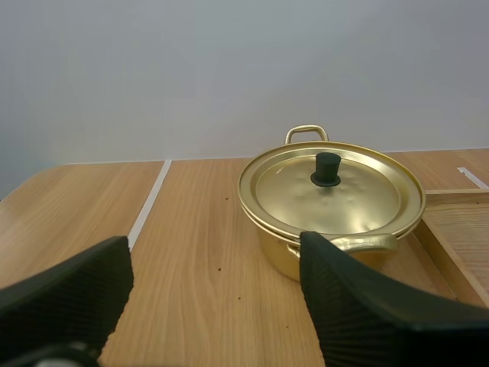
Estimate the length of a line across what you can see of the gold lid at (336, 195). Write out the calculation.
Physical size ≈ 16.7 cm
Opposite edges: (252, 160), (411, 228)
Size in pixels = √((411 − 252)² + (228 − 160)²) = 173 px
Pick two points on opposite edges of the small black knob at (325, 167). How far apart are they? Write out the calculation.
Physical size ≈ 3.1 cm
Opposite edges: (325, 186), (326, 152)
Size in pixels = √((326 − 325)² + (186 − 152)²) = 34 px
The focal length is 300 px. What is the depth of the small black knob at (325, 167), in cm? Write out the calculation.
Depth = focal length × physical size / size in pixels = 300 × 3.1 / 34 = 27.4 cm
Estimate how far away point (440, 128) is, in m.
0.464
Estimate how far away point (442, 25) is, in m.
0.388
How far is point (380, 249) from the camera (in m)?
0.189
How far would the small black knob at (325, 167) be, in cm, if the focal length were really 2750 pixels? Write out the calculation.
Depth = focal length × physical size / size in pixels = 2750 × 3.1 / 34 = 250.7 cm
